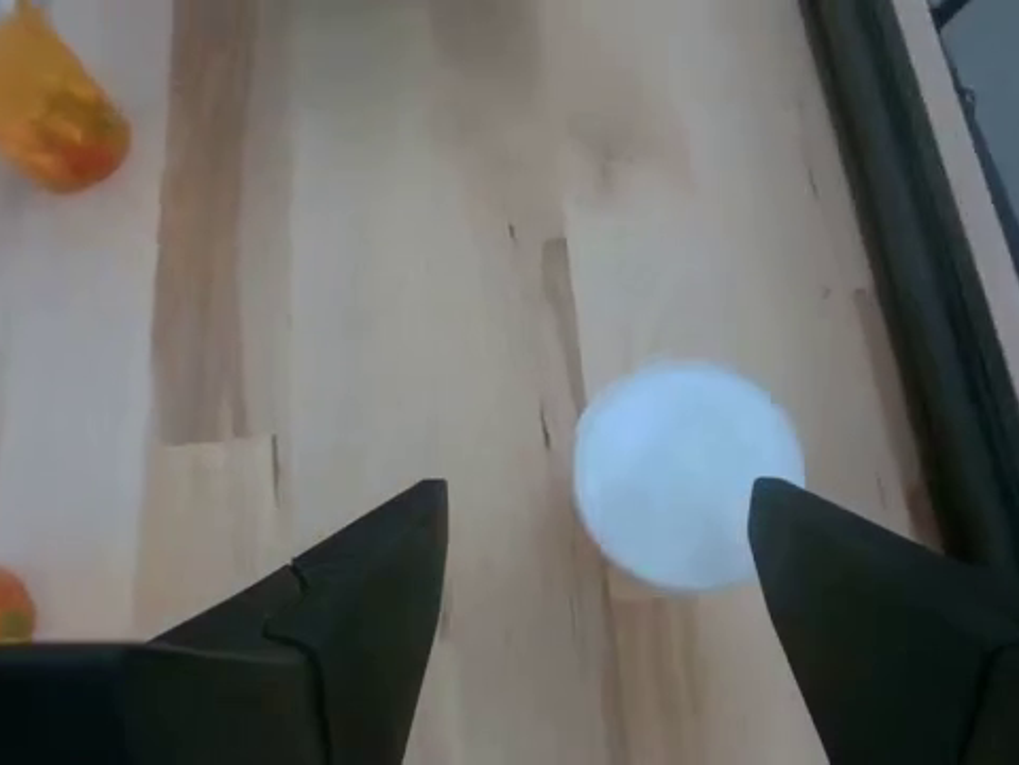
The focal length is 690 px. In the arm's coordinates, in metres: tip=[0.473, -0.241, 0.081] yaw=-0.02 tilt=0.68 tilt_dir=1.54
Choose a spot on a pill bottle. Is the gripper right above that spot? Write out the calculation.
Pill bottle: at (686, 472)
Spot straight below the gripper: (590, 523)
Offset right in the picture ≈ 0.019 m
Offset up in the picture ≈ 0.010 m
Picture right, in the arm's axes = (cos(yaw), sin(yaw)) = (cos(-0.02), sin(-0.02)) = (1.000, -0.020)
Picture up, in the arm's axes = (-sin(yaw), cos(yaw)) = (0.020, 1.000)
Move = offset right × picture right + offset up × picture up = 0.019 × (1.000, -0.020) + 0.010 × (0.020, 1.000) = (0.019, 0.010) m
Goal = tip + move = (0.473, -0.241) + (0.019, 0.010) = (0.492, -0.231) m
Length of the move = √(0.019² + 0.010²) = 0.021 m
Lined up (within 0.02 m)? 0.021 ≥ 0.02, so no
